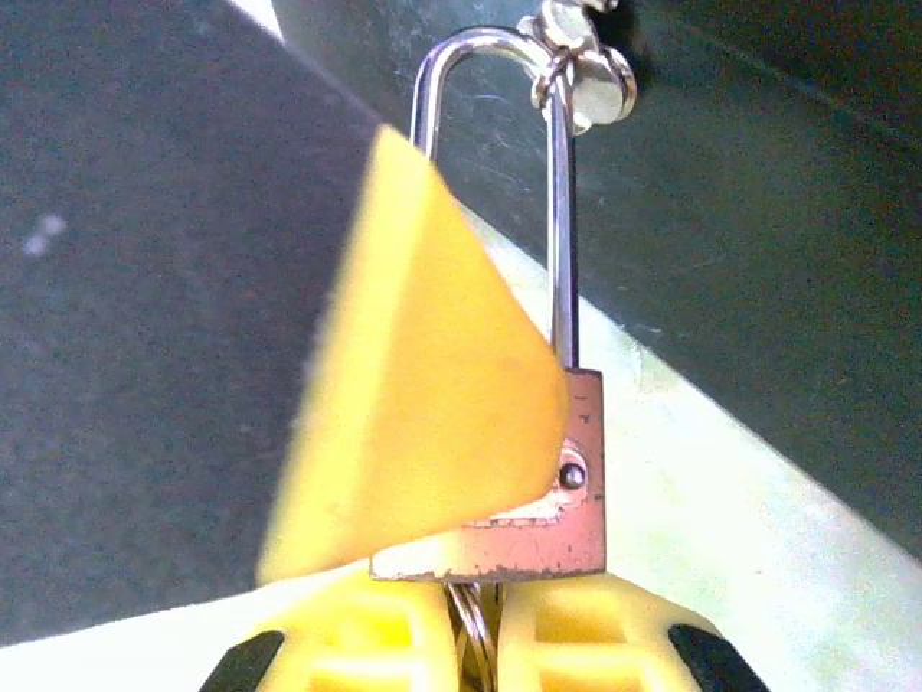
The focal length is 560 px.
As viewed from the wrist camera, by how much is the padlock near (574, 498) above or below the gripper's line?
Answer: up 2.8 cm
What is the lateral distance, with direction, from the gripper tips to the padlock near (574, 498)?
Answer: right 1.1 cm
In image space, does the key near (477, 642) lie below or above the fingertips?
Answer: below
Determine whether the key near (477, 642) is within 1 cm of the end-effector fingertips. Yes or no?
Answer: no
